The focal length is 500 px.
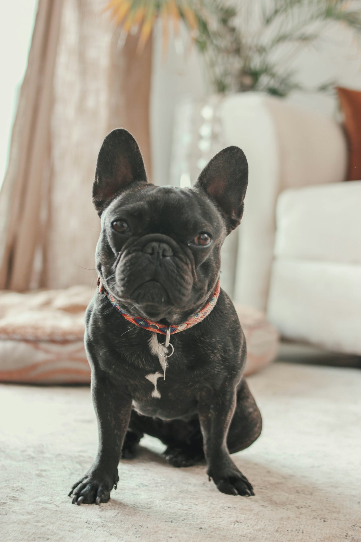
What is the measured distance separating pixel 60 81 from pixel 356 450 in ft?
8.82

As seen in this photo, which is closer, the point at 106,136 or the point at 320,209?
the point at 106,136

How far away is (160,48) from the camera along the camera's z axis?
371 centimetres

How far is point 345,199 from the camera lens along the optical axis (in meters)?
2.11

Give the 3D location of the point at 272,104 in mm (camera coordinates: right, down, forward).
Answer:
(463, -834, 2525)

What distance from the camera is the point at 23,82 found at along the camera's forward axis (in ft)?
9.30

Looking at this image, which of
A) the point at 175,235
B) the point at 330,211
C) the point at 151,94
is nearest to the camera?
the point at 175,235

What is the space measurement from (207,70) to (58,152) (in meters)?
1.27

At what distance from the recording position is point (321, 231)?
2178mm

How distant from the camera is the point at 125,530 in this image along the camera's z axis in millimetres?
822

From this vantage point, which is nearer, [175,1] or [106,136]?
[106,136]

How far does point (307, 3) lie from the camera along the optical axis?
365 cm

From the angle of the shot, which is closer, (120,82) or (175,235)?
(175,235)

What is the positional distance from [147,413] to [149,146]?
262 cm

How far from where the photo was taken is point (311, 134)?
8.56 feet

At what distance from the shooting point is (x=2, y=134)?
115 inches

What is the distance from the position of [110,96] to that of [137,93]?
244 millimetres

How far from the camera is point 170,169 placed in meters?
3.79

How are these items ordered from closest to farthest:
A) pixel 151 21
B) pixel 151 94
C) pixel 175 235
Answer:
pixel 175 235
pixel 151 21
pixel 151 94

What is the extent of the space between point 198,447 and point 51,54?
249cm

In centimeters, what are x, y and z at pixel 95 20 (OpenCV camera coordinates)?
(-52, -154, 310)

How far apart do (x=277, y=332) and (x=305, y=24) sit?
2.17 m

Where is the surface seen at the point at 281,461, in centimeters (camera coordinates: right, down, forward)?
(24, 46, 121)
